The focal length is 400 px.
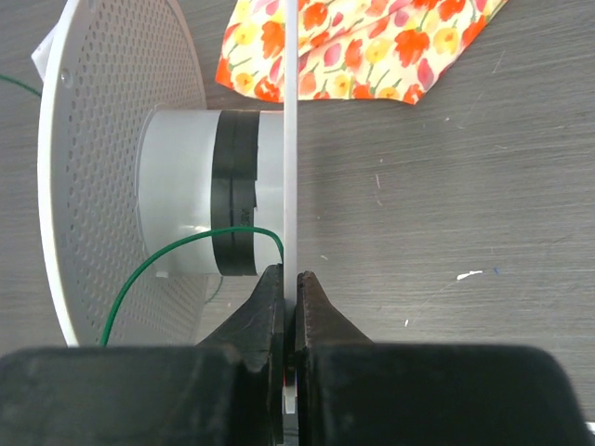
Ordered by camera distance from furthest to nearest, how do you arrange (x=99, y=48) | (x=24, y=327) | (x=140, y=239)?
1. (x=24, y=327)
2. (x=140, y=239)
3. (x=99, y=48)

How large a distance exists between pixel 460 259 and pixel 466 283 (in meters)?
0.028

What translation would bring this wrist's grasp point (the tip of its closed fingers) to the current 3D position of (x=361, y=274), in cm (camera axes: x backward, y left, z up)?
(-34.1, -8.0, -4.3)

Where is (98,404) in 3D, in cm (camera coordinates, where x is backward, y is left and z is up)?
(-3.2, 1.6, -1.5)

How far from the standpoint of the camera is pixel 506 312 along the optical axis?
0.436 metres

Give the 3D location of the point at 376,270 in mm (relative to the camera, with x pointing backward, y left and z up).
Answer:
(-485, -95, -58)

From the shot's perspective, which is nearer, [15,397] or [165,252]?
[15,397]

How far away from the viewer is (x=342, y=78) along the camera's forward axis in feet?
1.632

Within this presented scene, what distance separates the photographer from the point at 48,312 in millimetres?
660

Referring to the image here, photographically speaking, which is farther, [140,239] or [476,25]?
[476,25]

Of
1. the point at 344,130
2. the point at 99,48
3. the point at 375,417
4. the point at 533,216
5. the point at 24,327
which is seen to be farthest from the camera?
the point at 24,327

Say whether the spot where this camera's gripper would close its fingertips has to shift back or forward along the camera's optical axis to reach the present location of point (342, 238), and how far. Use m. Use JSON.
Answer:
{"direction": "forward", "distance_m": 0.351}

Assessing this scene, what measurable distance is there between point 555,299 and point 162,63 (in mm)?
440

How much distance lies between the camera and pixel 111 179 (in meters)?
0.135

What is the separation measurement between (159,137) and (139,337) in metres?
0.080

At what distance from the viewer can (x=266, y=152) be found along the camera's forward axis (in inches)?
6.18

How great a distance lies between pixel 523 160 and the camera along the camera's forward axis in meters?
0.435

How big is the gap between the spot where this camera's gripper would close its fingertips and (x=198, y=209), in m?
0.046

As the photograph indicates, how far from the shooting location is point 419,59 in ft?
1.476

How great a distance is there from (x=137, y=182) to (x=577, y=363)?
466 mm

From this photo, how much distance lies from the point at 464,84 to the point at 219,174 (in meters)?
0.397

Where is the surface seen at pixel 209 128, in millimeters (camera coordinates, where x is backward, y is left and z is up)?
(-167, 36, 39)

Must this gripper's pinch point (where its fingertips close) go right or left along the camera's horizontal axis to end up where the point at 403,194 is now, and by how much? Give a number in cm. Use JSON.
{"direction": "right", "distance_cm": 12.7}

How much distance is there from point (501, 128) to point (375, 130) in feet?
0.460

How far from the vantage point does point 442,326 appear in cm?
45.7

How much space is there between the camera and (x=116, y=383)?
3.3 cm

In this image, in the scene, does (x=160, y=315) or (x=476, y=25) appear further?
(x=476, y=25)
